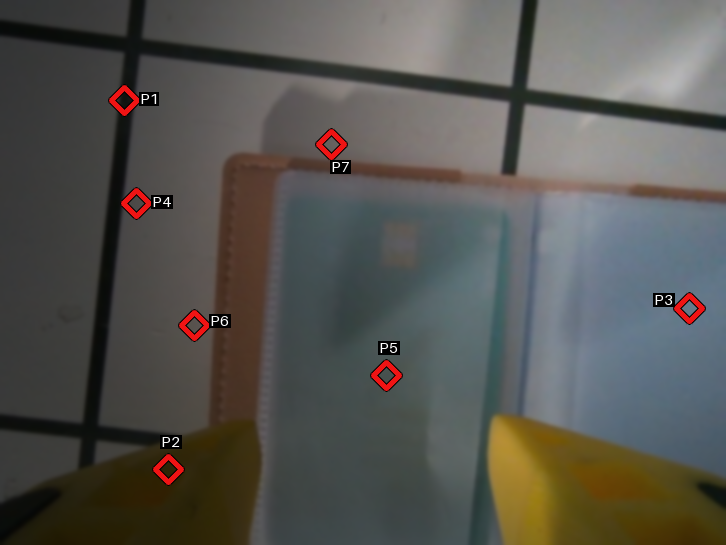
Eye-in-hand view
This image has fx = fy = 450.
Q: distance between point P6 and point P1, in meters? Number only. 0.060
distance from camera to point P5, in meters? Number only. 0.107
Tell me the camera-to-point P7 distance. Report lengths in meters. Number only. 0.115
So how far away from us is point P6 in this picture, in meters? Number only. 0.115
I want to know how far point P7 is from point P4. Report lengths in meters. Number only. 0.052
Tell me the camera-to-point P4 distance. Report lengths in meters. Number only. 0.114
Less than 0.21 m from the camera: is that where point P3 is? Yes
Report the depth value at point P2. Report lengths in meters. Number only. 0.071
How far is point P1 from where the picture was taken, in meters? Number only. 0.114
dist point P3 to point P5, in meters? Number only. 0.077
